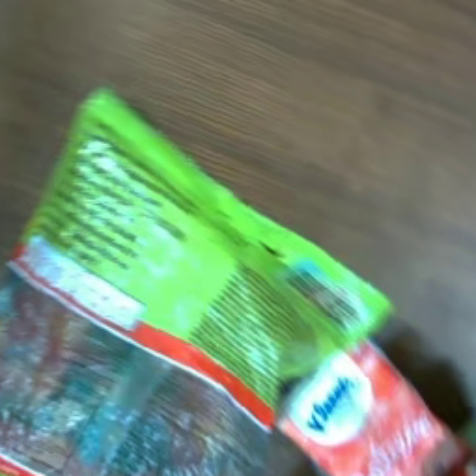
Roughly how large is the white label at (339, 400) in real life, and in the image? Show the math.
Real size ≈ 3.4 cm
Endpoints: (303, 434), (365, 377)
Size in pixels = √((365 - 303)² + (434 - 377)²) = 84 px
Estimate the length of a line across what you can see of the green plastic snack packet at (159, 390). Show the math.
Real size ≈ 12.0 cm
Endpoints: (3, 275), (261, 466)
Size in pixels = √((261 - 3)² + (466 - 275)²) = 321 px
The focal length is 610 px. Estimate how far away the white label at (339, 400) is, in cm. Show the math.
Distance from the camera = focal length × real size / size in pixels = 610 × 3.4 / 84 = 24.7 cm
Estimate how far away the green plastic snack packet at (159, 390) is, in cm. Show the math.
Distance from the camera = focal length × real size / size in pixels = 610 × 12.0 / 321 = 22.8 cm
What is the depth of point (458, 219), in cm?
27.7
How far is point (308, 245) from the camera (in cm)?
22.7
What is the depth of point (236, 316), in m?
0.216
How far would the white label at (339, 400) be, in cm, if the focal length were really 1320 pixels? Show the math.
Distance from the camera = focal length × real size / size in pixels = 1320 × 3.4 / 84 = 53.4 cm
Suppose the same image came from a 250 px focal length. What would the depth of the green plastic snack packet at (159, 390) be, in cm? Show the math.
Distance from the camera = focal length × real size / size in pixels = 250 × 12.0 / 321 = 9.3 cm
